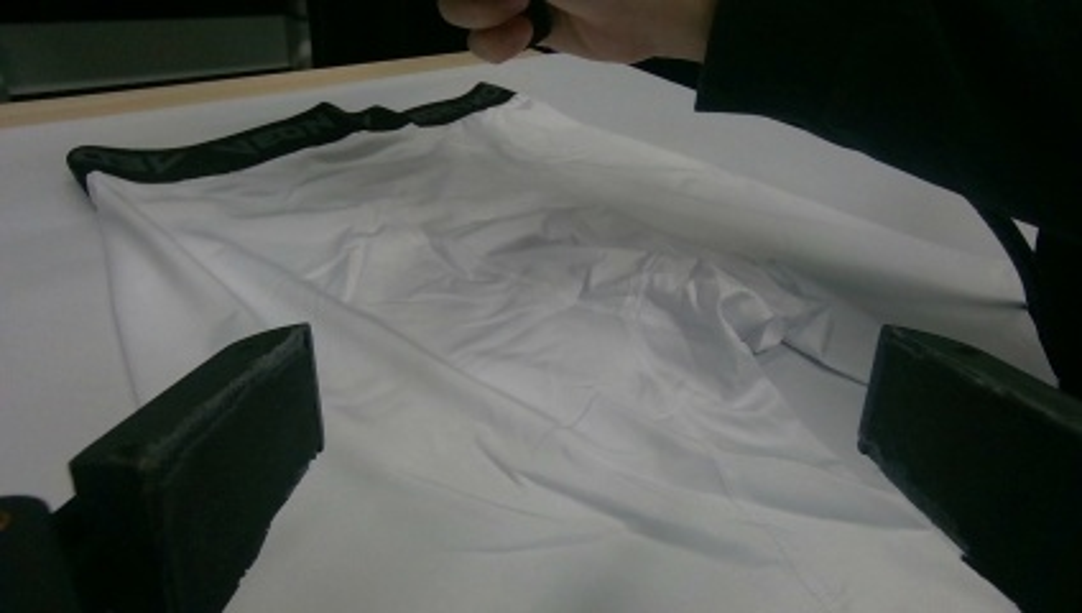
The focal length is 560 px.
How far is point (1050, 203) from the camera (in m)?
0.23
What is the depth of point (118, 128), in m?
0.33
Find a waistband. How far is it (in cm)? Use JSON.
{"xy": [294, 126], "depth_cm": 34.5}
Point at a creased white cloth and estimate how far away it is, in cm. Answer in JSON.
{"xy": [549, 317], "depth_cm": 25.7}
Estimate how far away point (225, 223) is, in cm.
27.1
